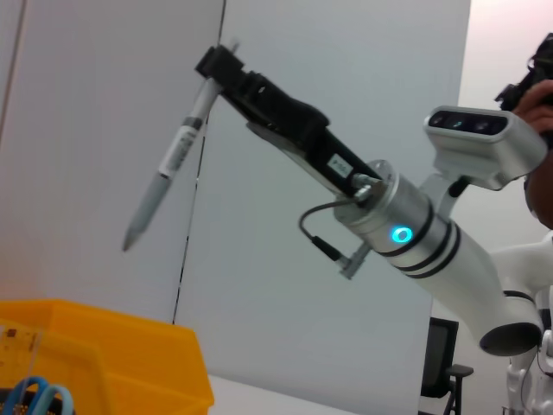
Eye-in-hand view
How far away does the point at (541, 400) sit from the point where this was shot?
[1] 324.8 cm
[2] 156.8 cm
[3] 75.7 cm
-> 2
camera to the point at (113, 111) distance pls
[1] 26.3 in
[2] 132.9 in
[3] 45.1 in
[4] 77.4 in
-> 1
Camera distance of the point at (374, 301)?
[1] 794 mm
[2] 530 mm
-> 1
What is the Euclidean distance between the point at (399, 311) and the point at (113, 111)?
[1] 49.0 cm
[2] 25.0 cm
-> 1
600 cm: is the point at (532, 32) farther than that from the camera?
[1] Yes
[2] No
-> 2
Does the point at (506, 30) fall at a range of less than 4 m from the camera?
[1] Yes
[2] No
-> 1
